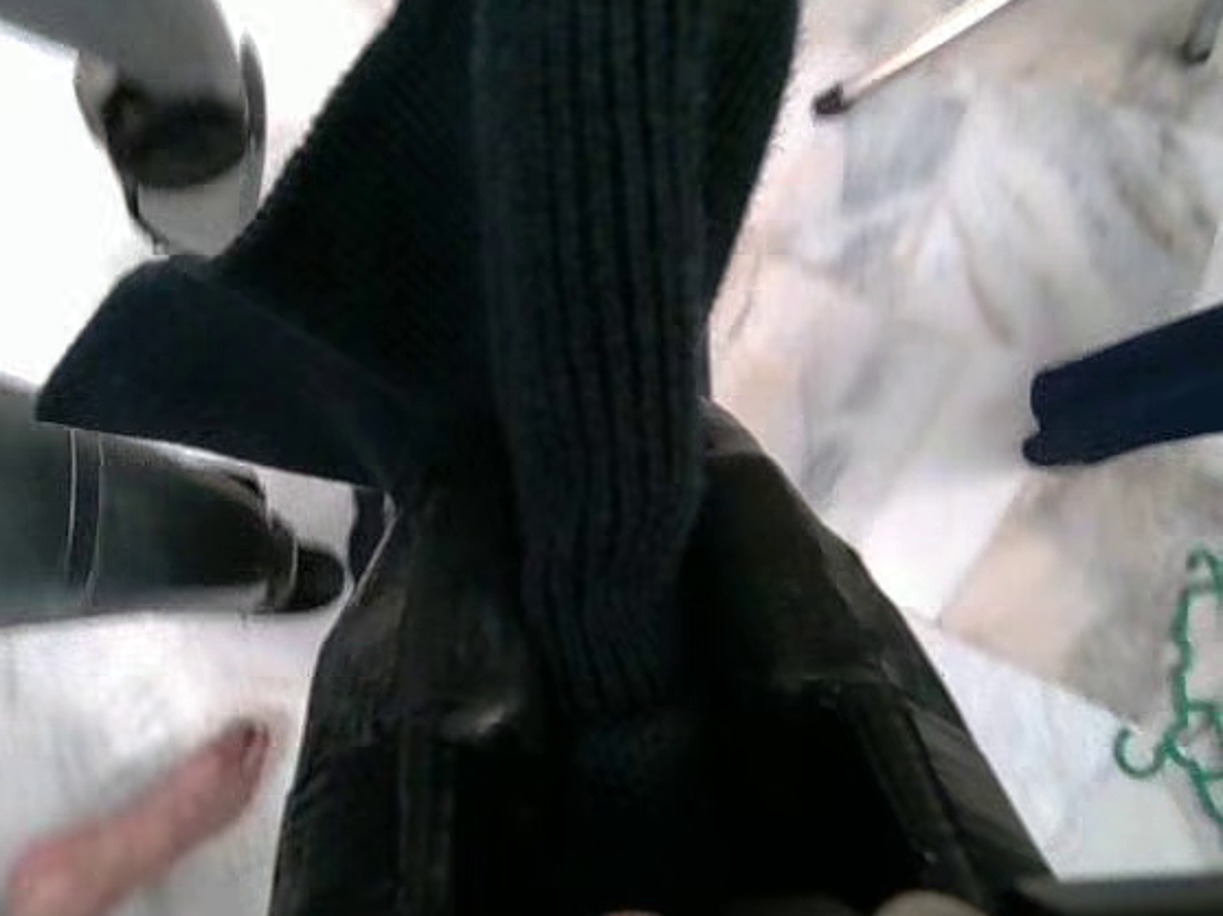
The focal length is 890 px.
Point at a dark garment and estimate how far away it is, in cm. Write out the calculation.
Pixel: (1151, 389)
Edge pixels: (1115, 346), (1140, 446)
Span in the image = sqrt((1140 - 1115)^2 + (446 - 346)^2) = 103 px
Actual span: about 9.1 cm
Depth = focal length * actual span / span in the image = 890 * 9.1 / 103 = 78.6 cm
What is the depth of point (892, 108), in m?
0.966
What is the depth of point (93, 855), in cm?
70.7
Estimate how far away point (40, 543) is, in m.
0.268
